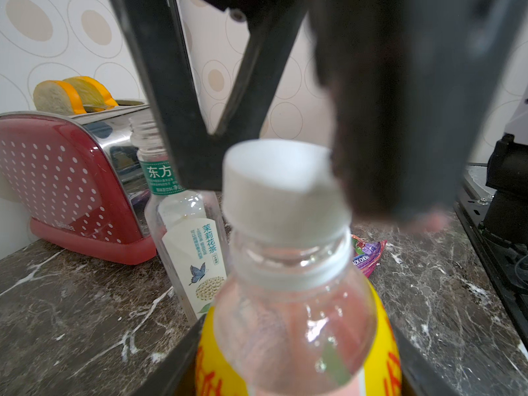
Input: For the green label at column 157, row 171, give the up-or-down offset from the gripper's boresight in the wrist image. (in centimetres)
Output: Around 2.7 cm up, I think.
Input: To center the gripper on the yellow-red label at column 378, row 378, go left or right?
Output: Going by the photo, right.
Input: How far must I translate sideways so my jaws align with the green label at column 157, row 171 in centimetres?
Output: Should be 10.6 cm to the left.
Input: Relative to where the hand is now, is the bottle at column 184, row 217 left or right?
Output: It's left for the bottle at column 184, row 217.
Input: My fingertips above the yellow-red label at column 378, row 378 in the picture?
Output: Yes.
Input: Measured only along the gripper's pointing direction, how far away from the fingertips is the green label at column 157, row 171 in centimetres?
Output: 10.1 cm.
